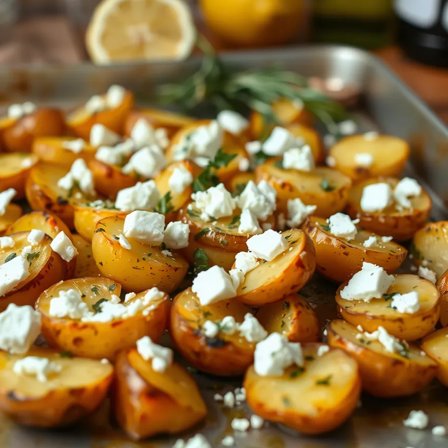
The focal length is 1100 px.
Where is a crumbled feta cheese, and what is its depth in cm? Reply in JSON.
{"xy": [367, 283], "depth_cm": 46.0}
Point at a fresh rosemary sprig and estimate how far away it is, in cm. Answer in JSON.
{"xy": [248, 90], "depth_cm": 68.3}
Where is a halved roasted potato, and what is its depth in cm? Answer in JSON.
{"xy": [102, 328], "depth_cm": 43.7}
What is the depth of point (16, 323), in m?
0.431
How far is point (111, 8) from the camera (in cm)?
69.7
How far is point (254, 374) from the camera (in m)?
0.433
